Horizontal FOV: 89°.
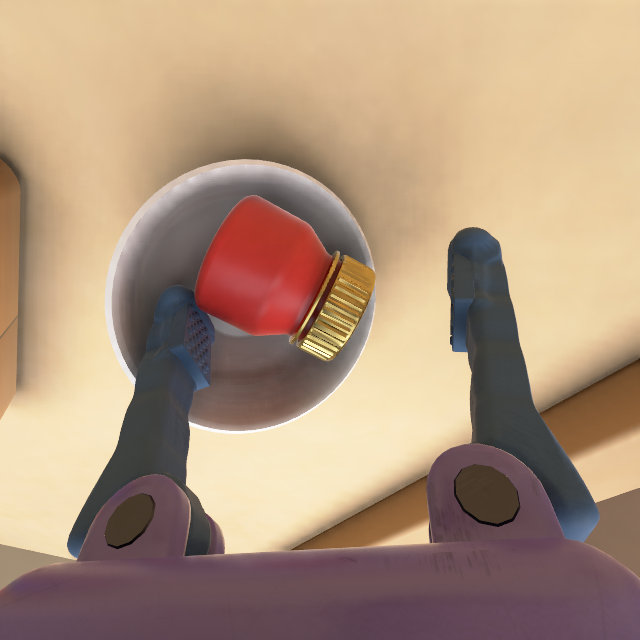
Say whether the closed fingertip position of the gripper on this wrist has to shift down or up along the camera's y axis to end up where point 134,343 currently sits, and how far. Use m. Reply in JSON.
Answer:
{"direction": "down", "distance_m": 0.022}

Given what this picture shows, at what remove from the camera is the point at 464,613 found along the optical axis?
3.3 cm

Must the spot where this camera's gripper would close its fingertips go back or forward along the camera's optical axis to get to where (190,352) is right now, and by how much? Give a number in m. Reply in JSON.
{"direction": "back", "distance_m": 0.025}

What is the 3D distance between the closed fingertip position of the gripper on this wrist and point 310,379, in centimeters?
5.1

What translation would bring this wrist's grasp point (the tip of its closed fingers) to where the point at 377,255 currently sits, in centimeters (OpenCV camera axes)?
(3.0, -2.0, 3.3)

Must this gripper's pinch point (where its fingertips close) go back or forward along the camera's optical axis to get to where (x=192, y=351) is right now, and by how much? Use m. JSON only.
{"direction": "back", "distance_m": 0.024}

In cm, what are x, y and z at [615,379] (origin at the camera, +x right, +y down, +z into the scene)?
(18.9, 3.8, 20.5)

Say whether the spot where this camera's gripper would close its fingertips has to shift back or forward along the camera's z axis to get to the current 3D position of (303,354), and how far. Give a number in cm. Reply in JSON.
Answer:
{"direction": "forward", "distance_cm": 3.7}

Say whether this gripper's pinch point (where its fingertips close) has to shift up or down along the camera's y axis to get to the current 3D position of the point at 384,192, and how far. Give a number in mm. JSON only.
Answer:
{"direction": "up", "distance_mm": 45}

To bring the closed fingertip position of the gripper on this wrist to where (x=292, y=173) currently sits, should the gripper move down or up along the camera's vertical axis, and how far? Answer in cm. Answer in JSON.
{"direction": "up", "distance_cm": 4.2}

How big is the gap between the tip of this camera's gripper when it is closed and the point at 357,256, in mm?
28

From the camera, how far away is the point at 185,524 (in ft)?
0.205

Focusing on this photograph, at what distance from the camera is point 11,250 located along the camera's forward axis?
0.535 feet

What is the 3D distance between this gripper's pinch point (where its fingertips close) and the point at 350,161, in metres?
0.058

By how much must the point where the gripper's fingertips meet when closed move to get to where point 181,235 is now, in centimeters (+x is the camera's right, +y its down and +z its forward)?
(-5.9, -2.2, 0.1)

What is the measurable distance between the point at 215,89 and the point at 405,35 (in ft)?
0.243

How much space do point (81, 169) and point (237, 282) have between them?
0.108 m

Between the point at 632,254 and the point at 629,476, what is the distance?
15.4 cm

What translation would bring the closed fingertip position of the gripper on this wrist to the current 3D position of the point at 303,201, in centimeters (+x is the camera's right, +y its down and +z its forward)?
(-0.7, -3.7, 0.4)

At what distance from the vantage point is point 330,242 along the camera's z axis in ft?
0.511
